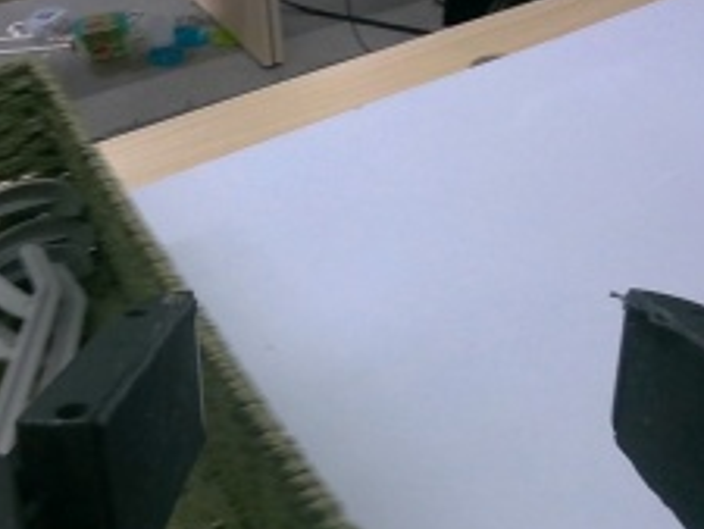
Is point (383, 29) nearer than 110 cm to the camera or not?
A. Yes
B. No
B

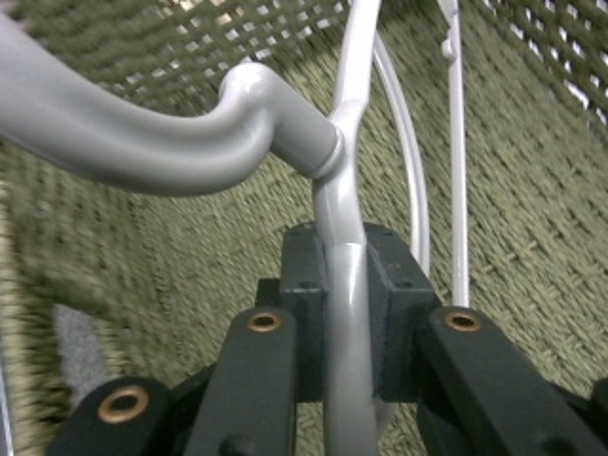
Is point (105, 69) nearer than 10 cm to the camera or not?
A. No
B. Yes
A

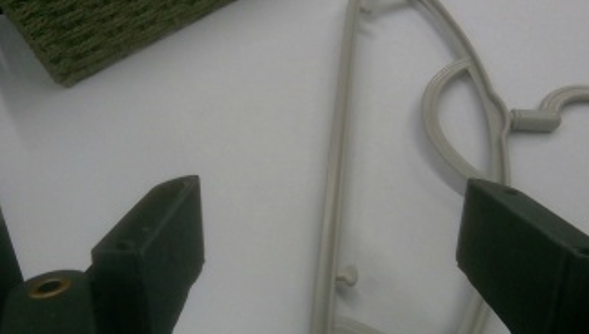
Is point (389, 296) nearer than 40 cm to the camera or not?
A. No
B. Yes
B

